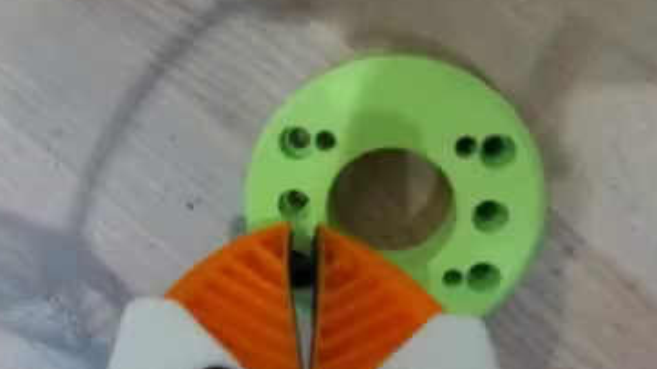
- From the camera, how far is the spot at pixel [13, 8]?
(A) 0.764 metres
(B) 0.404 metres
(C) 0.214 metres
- (C) 0.214 metres
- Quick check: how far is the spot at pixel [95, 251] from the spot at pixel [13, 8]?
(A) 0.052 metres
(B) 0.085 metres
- (B) 0.085 metres
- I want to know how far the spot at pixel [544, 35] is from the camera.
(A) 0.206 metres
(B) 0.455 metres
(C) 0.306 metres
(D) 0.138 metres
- (A) 0.206 metres
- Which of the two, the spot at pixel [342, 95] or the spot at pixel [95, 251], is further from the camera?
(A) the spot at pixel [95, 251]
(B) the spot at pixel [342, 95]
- (A) the spot at pixel [95, 251]
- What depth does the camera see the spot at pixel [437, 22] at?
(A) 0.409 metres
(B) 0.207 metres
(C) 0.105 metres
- (B) 0.207 metres
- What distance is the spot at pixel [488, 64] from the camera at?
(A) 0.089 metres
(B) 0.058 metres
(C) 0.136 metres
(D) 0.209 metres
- (D) 0.209 metres
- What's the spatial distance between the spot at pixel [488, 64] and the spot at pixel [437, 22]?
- 0.020 metres
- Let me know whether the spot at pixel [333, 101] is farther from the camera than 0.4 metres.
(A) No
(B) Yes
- (A) No
